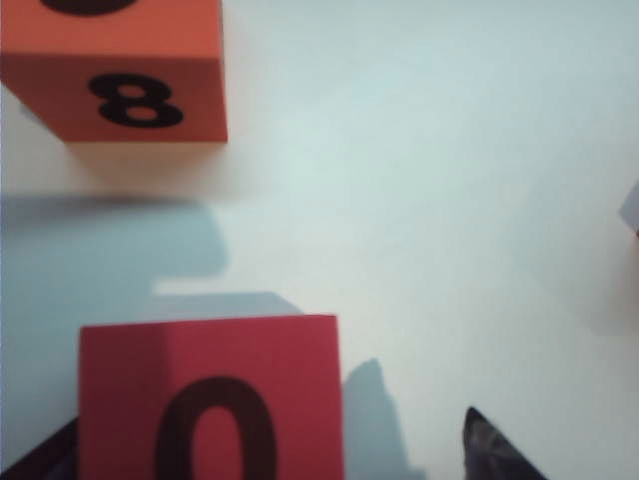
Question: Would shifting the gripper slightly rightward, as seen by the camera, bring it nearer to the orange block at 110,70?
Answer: no

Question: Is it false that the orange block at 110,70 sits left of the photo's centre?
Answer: no

